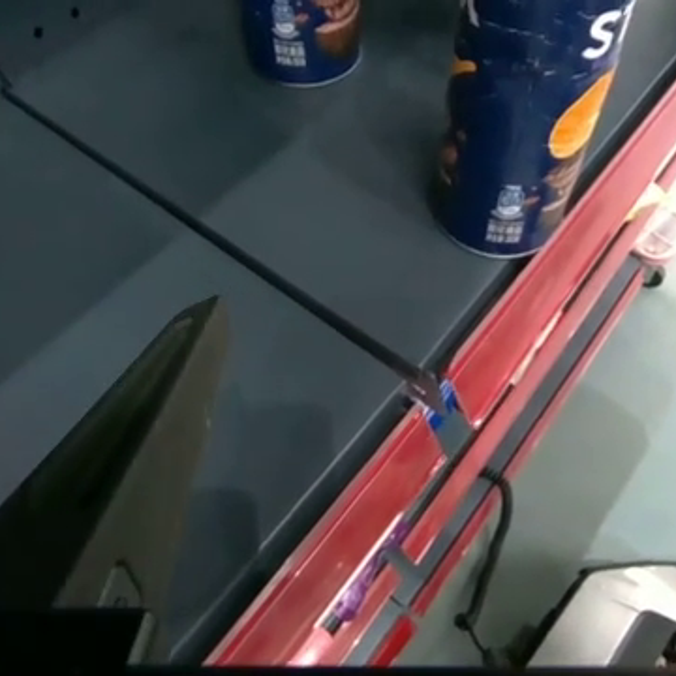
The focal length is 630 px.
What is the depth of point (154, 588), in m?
0.089
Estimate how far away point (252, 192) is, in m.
0.315
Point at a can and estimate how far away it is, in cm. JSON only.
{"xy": [541, 46], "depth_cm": 21.3}
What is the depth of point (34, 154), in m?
0.318
